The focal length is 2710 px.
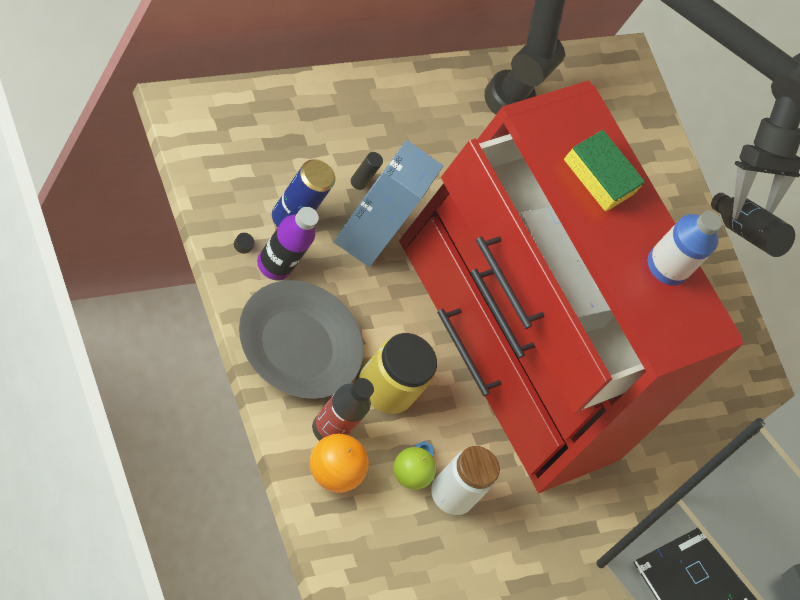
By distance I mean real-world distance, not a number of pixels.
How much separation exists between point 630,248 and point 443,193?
1.110ft

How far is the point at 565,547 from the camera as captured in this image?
12.749ft

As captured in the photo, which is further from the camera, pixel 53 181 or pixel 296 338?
pixel 53 181

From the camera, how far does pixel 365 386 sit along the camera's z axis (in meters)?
3.722

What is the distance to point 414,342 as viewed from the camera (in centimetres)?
383.1

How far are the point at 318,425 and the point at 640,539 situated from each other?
510 millimetres

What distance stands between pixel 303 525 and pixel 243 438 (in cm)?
102.3

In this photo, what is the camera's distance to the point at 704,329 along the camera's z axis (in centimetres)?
366.5

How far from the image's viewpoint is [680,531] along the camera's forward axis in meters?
3.960

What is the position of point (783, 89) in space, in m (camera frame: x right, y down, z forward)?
(0.567, -0.311, 4.000)

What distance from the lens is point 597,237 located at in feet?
12.039

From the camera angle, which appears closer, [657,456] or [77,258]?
[657,456]

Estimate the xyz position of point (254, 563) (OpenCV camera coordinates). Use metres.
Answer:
(-0.250, 0.452, 4.646)

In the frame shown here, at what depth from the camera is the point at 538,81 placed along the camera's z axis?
411.1 cm

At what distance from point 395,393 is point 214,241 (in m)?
0.349

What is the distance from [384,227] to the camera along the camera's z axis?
390.1cm

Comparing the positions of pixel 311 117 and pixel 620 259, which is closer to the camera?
pixel 620 259
